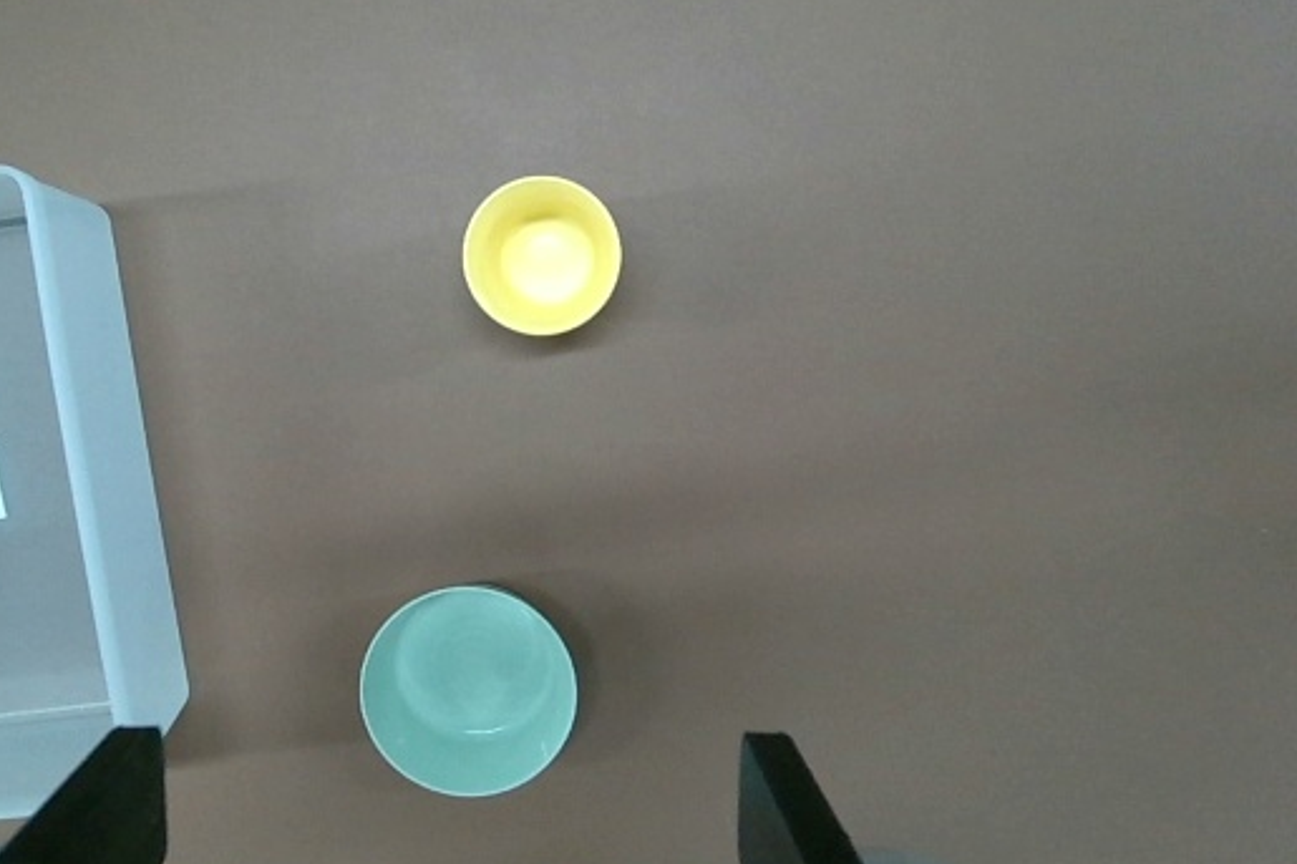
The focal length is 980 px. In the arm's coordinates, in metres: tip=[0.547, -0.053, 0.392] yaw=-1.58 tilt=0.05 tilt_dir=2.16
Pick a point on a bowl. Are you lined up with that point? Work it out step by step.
Bowl: at (469, 683)
Where the gripper would land: (533, 404)
Gap right in the image ≈ -0.039 m
Gap up in the image ≈ -0.166 m
Image right, in the arm's axes = (cos(yaw), sin(yaw)) = (cos(-1.58), sin(-1.58)) = (-0.009, -1.000)
Image up, in the arm's axes = (-sin(yaw), cos(yaw)) = (1.000, -0.009)
Move = gap right × image right + gap up × image up = -0.039 × (-0.009, -1.000) + (-0.166) × (1.000, -0.009) = (-0.166, 0.040) m
Target = tip + move = (0.547, -0.053) + (-0.166, 0.040) = (0.381, -0.013) m
Distance to move = √((-0.166)² + 0.040²) = 0.171 m
Lined up (within 0.02 m)? 0.171 ≥ 0.02, so no
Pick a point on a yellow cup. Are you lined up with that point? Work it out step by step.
Yellow cup: at (542, 253)
Where the gripper would land: (533, 404)
Gap right in the image ≈ 0.007 m
Gap up in the image ≈ 0.086 m
Image right, in the arm's axes = (cos(yaw), sin(yaw)) = (cos(-1.58), sin(-1.58)) = (-0.009, -1.000)
Image up, in the arm's axes = (-sin(yaw), cos(yaw)) = (1.000, -0.009)
Move = gap right × image right + gap up × image up = 0.007 × (-0.009, -1.000) + 0.086 × (1.000, -0.009) = (0.086, -0.008) m
Target = tip + move = (0.547, -0.053) + (0.086, -0.008) = (0.633, -0.061) m
Distance to move = √(0.086² + (-0.008)²) = 0.086 m
Lined up (within 0.02 m)? 0.086 ≥ 0.02, so no
